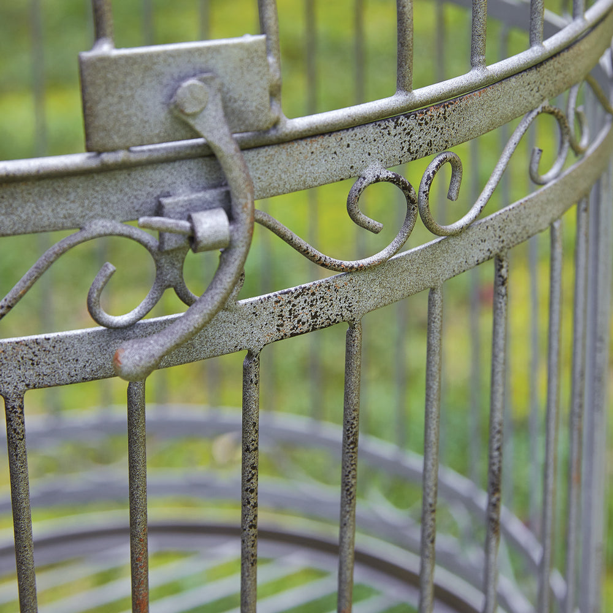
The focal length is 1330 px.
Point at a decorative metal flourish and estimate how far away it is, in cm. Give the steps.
Position in the image: (358, 219)
Edges: (289, 245), (415, 202)
Apparent size = sqrt((415 - 289)^2 + (245 - 202)^2) = 133 px
True size: about 4.3 cm
Distance = focal length * true size / apparent size = 1330 * 4.3 / 133 = 43.0 cm
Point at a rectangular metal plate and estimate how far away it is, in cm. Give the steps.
Position in the image: (154, 84)
Edges: (83, 104), (268, 73)
Apparent size = sqrt((268 - 83)^2 + (104 - 73)^2) = 188 px
True size: about 5.4 cm
Distance = focal length * true size / apparent size = 1330 * 5.4 / 188 = 38.2 cm
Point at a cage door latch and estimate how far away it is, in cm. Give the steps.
Position in the image: (202, 230)
Edges: (141, 379), (217, 78)
Apparent size = sqrt((217 - 141)^2 + (379 - 78)^2) = 310 px
True size: about 9.2 cm
Distance = focal length * true size / apparent size = 1330 * 9.2 / 310 = 39.5 cm
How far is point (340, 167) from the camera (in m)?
0.42
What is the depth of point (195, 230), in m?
0.39
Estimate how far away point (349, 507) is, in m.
0.46
